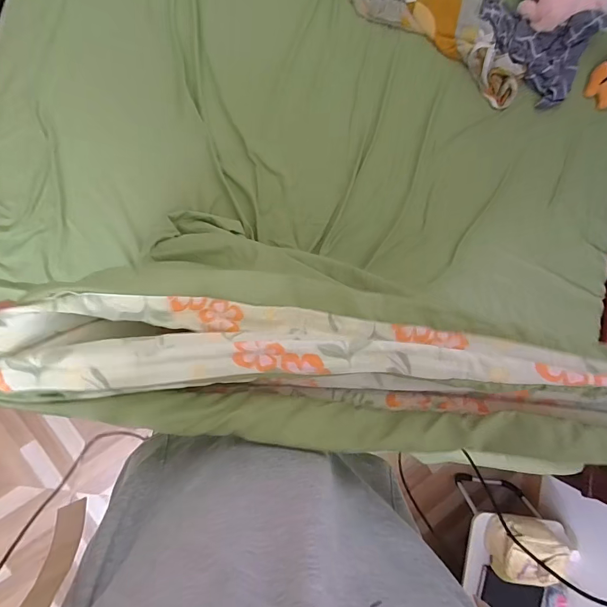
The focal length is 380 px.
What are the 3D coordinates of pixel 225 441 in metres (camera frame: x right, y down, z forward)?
(-0.096, 0.171, 0.480)

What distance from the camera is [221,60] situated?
1.078 m

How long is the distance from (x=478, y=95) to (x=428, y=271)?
2.072ft

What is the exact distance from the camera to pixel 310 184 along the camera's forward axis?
3.653 ft

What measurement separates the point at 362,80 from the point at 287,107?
0.850ft

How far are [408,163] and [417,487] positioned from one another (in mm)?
1414

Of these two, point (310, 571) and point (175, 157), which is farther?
point (175, 157)

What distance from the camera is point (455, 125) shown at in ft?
4.068

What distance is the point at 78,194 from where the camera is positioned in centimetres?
98.9

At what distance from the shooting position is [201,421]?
1.439 ft

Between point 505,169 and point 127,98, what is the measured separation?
3.945 feet

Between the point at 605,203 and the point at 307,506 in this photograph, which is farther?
the point at 605,203

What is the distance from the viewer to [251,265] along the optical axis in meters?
0.951

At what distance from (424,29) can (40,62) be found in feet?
3.683

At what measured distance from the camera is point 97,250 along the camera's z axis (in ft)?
3.251

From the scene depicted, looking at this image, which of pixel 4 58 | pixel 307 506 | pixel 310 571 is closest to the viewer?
pixel 310 571

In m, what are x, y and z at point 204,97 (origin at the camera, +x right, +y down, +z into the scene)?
(-0.273, -0.568, 1.063)

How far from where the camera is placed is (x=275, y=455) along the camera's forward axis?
1.382 ft

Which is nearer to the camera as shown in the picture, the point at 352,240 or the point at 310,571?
the point at 310,571

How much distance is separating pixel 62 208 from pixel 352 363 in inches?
36.51

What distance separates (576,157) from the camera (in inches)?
52.61

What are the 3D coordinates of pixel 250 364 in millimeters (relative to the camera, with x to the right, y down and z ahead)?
(-55, 63, 403)

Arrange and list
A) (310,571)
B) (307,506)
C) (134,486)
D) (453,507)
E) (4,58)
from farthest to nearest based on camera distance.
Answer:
(453,507), (4,58), (134,486), (307,506), (310,571)
